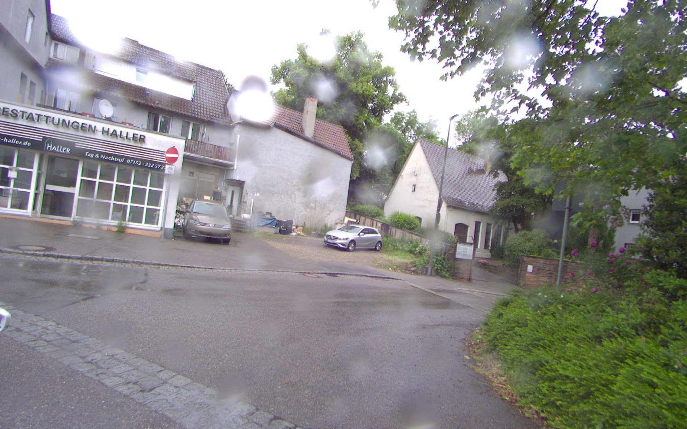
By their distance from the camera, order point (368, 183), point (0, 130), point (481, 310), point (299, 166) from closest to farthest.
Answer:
point (481, 310), point (0, 130), point (299, 166), point (368, 183)

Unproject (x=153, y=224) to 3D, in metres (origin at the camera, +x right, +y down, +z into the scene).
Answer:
(-7.38, 0.39, 13.89)

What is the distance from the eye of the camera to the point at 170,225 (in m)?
13.9

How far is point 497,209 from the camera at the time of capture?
96.3 feet

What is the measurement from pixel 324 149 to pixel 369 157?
25.0 m

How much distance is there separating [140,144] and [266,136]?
41.2 ft

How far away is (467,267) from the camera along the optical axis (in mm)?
19328

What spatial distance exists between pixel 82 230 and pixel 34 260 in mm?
5389

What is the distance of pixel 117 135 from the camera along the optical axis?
1314 cm

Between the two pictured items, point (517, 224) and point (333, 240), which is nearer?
point (333, 240)

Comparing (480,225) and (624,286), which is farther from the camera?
(480,225)

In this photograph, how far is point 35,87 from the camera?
18560mm

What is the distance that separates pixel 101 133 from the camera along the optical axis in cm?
1300

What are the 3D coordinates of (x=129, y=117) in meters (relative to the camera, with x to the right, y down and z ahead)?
(-13.16, -5.73, 22.12)

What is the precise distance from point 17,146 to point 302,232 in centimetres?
1702

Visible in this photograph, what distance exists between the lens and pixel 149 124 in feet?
76.0

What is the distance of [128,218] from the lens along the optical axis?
13.0 metres

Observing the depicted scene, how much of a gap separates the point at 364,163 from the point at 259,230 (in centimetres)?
3176

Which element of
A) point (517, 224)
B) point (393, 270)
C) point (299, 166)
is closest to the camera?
point (393, 270)

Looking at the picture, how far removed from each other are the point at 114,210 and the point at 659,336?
606 inches

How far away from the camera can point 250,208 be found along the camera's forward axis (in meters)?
25.2

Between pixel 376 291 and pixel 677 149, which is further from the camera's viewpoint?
pixel 376 291

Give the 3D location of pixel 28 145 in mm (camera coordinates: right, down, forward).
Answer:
(-10204, -2161, 11646)
